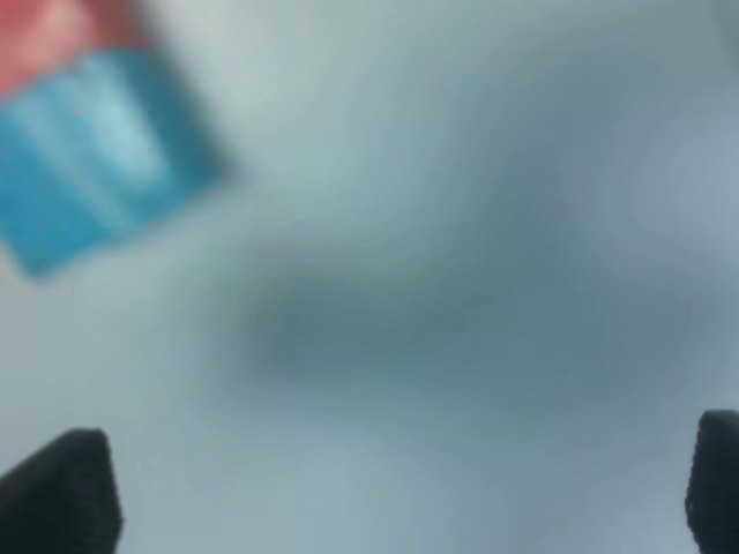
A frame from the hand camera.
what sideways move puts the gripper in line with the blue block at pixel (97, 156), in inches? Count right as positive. -2.7
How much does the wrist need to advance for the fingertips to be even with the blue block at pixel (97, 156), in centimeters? 8.0
